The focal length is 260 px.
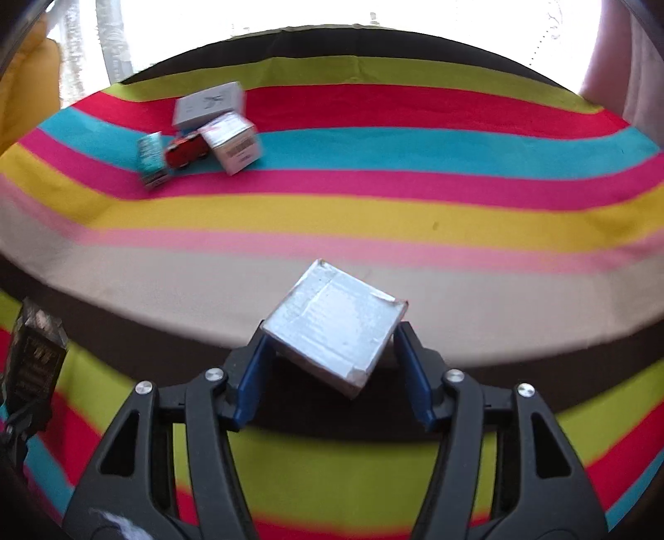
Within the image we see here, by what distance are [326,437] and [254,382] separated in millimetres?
61

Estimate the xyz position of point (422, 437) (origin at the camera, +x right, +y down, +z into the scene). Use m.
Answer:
(0.047, 0.086, 0.108)

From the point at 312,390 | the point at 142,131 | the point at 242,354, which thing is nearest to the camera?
the point at 242,354

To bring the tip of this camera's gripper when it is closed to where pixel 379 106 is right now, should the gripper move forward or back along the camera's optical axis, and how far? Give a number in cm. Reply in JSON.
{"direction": "forward", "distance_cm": 13.1}

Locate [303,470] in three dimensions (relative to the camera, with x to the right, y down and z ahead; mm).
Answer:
(-14, 101, 102)

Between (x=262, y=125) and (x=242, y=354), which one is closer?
(x=242, y=354)

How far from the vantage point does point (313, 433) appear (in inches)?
4.47

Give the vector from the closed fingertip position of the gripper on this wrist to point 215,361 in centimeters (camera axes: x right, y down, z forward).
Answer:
(-7.0, 1.6, 0.4)

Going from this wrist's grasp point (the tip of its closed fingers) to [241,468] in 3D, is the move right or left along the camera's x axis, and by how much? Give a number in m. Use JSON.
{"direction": "left", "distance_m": 0.050}

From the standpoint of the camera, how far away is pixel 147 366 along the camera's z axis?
0.130 m

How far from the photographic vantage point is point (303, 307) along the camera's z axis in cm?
9.8

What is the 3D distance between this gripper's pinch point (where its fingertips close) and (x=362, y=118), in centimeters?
25.6

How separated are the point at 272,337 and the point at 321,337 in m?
0.019

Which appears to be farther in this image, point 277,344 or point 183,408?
point 277,344

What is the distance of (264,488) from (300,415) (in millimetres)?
48

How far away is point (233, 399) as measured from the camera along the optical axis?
0.217ft

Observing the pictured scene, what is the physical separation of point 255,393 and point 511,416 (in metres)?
0.086

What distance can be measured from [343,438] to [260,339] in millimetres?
70

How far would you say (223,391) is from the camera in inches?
2.70

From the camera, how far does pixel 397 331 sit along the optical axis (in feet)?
0.345

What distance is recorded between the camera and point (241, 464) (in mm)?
102

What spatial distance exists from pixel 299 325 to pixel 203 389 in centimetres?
4.3

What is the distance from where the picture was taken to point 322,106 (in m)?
0.264

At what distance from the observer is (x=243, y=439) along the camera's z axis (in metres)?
0.110

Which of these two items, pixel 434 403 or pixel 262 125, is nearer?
pixel 434 403

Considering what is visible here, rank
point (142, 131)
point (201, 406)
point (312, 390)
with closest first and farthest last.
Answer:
1. point (201, 406)
2. point (312, 390)
3. point (142, 131)

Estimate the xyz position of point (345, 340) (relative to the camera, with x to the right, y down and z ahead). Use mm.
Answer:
(5, 25, 90)
